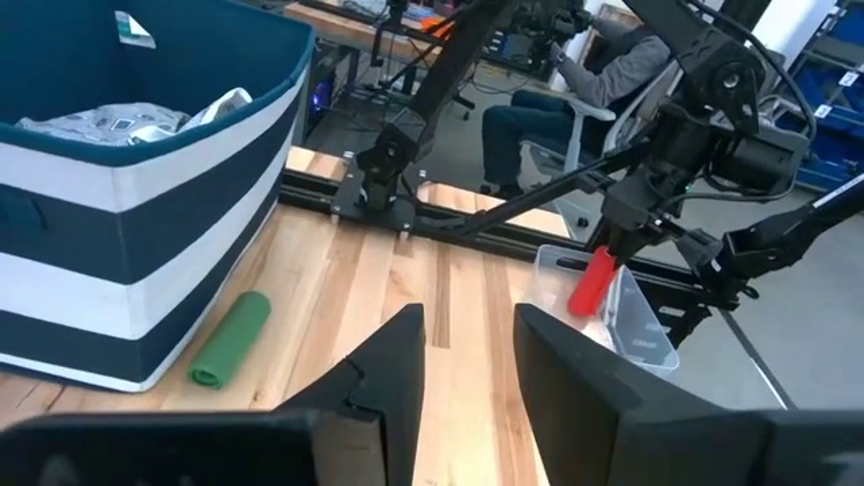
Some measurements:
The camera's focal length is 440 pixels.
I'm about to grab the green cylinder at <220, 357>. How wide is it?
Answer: Approximately 3.8 centimeters
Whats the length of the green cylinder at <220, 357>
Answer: Approximately 10.7 centimeters
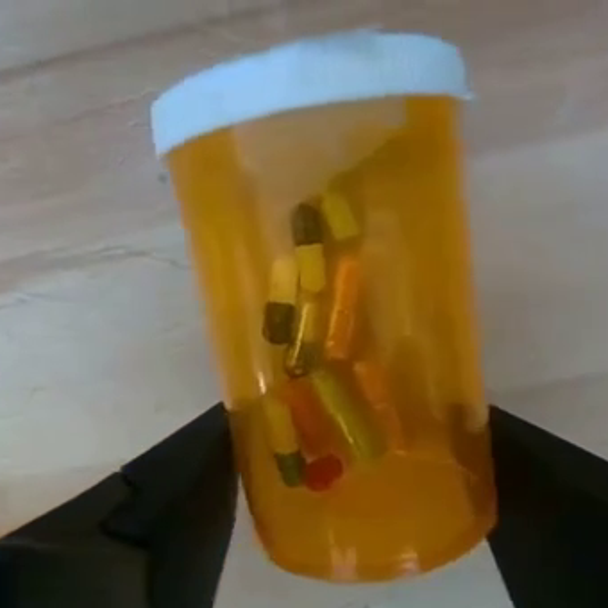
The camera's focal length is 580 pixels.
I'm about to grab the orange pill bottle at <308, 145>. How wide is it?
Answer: Approximately 4.5 centimeters
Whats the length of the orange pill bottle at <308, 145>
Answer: Approximately 7.7 centimeters
